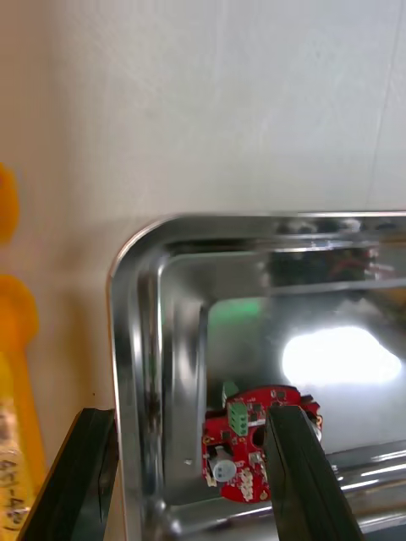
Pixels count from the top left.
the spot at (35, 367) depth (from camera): 7.7 in
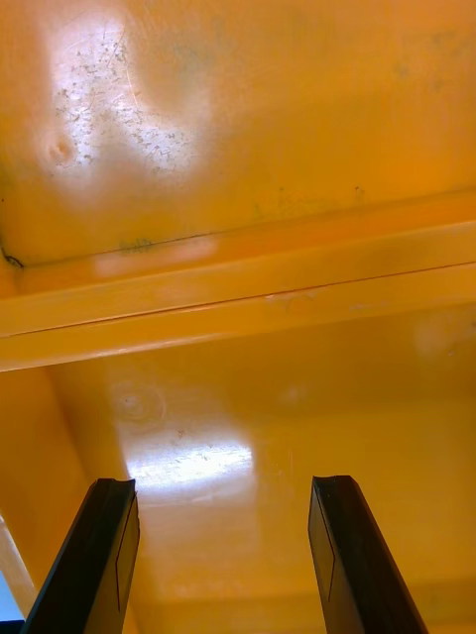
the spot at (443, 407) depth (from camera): 9.1 in
